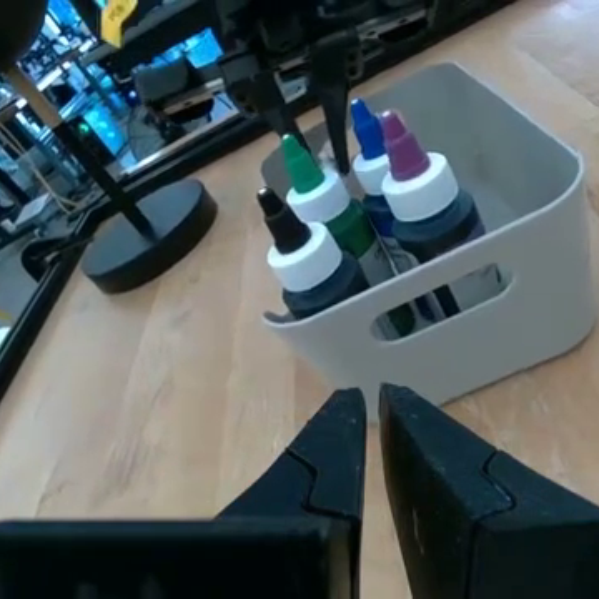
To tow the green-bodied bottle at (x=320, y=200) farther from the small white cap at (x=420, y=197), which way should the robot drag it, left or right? left
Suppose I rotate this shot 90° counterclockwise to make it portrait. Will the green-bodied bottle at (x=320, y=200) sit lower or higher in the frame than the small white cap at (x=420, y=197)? lower
